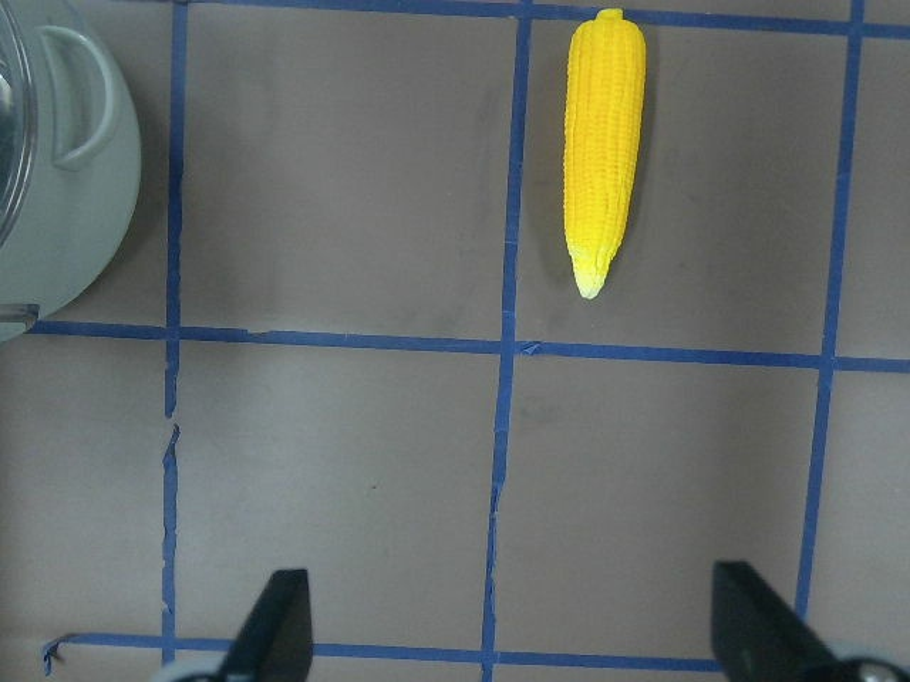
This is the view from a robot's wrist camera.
How deep is the pot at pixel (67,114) relative to the fingertips, in the gripper's pointing direction? I need it in metres. Digits only. -> 0.21
In the direction the gripper is pointing, how far off is the corn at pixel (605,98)? I need it in metres. Digits only. -> 0.28
From the wrist camera view, is the corn on the gripper's left side? -> no
Which way, and how far, should the hand shift sideways to be centered on the pot? I need it in metres. Digits only. Count right as positive. -> -0.22
In the gripper's own coordinates, how far up or down is the pot from its approach axis? I need it in metres. Digits only. Positive means down. -> -0.16
